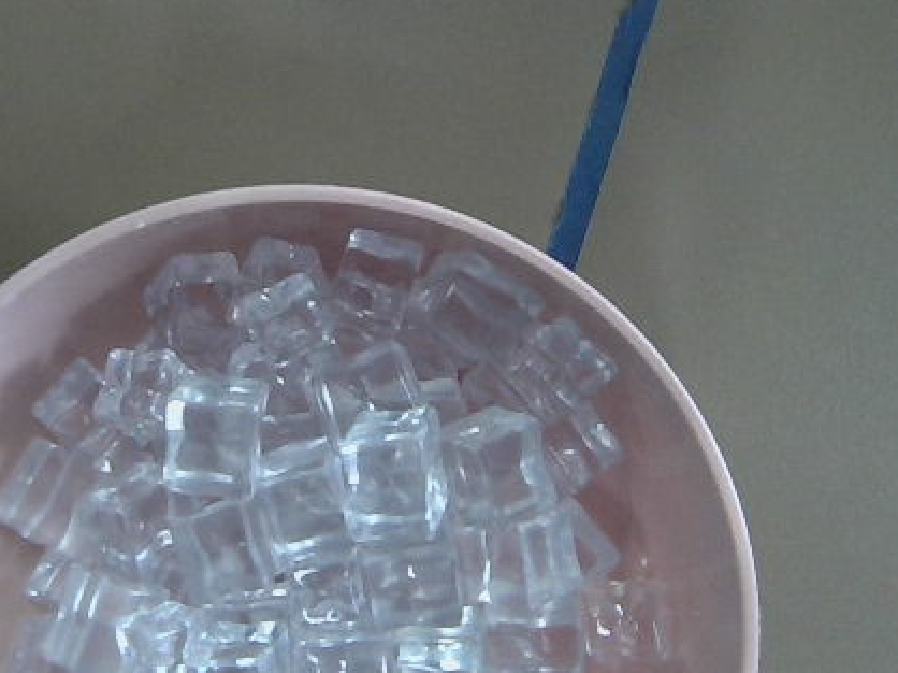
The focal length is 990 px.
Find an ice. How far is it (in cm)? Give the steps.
Pixel: (389, 450)
Edges: (389, 411), (398, 542)
Apparent size = √((398 − 389)² + (542 − 411)²) = 131 px
Physical size ≈ 3.3 cm
Depth = focal length × physical size / apparent size = 990 × 3.3 / 131 = 24.9 cm
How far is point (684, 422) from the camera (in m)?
0.21
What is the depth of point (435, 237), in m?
0.24
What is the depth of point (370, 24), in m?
0.31
